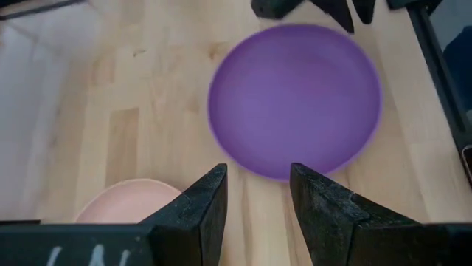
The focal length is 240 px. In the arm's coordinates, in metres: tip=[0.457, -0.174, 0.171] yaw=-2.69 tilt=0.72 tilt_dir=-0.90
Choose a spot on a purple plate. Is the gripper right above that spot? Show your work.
Purple plate: at (296, 95)
Spot straight below the gripper: (276, 203)
Gap right in the image ≈ 0.031 m
Gap up in the image ≈ 0.126 m
Image right, in the arm's axes = (cos(yaw), sin(yaw)) = (cos(-2.69), sin(-2.69)) = (-0.900, -0.436)
Image up, in the arm's axes = (-sin(yaw), cos(yaw)) = (0.436, -0.900)
Move = gap right × image right + gap up × image up = 0.031 × (-0.900, -0.436) + 0.126 × (0.436, -0.900) = (0.027, -0.127) m
New position = tip + move = (0.457, -0.174) + (0.027, -0.127) = (0.484, -0.301) m
Distance to move = √(0.027² + (-0.127)²) = 0.130 m
Lined up (within 0.02 m)? 0.130 ≥ 0.02, so no
